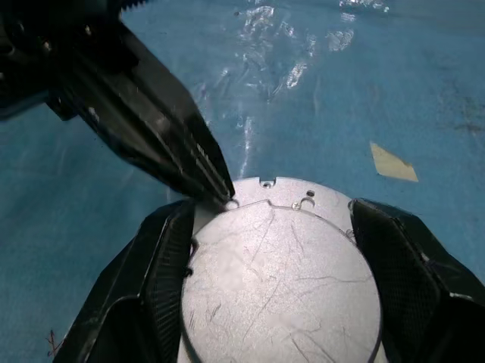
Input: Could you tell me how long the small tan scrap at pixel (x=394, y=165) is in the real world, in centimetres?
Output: 2.5 centimetres.
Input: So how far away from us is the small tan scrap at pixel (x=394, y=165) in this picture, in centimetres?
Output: 15.7 centimetres.
